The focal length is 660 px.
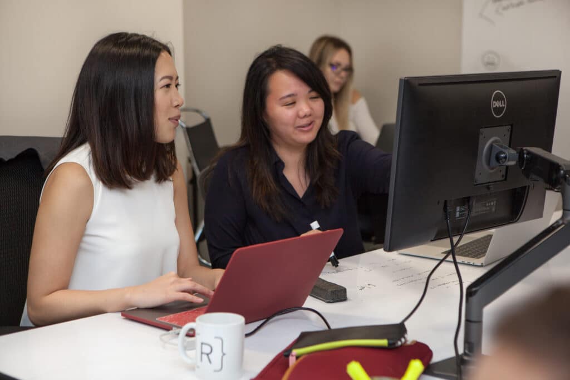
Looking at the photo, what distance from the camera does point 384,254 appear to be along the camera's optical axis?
1.81m

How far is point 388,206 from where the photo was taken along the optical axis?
3.83 feet

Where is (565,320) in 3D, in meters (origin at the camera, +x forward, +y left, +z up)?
(0.51, -0.22, -0.10)

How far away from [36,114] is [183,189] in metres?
1.01

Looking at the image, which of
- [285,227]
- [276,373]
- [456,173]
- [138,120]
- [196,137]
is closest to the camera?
[276,373]

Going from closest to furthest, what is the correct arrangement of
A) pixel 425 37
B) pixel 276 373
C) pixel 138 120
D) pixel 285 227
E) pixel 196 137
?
pixel 276 373
pixel 138 120
pixel 285 227
pixel 196 137
pixel 425 37

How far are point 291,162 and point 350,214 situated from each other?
0.25 metres

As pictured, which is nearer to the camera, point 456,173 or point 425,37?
point 456,173

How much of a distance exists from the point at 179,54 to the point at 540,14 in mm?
1989

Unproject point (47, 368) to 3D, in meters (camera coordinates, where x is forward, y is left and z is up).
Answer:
(1.05, 0.38, -0.28)

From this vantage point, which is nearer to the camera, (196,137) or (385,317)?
(385,317)

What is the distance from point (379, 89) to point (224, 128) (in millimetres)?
1195

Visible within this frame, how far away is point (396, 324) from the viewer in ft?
3.70

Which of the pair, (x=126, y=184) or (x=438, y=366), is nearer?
(x=438, y=366)

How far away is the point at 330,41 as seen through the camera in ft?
13.4

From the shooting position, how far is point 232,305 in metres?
1.13

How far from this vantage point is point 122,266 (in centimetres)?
156

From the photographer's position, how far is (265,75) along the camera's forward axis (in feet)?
6.61

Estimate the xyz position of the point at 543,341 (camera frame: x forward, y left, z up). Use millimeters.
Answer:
(500, -196, -115)

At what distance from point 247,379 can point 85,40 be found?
2.01 m

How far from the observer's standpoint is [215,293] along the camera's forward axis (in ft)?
3.52

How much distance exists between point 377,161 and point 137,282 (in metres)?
0.82

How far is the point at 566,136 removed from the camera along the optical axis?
3.41m
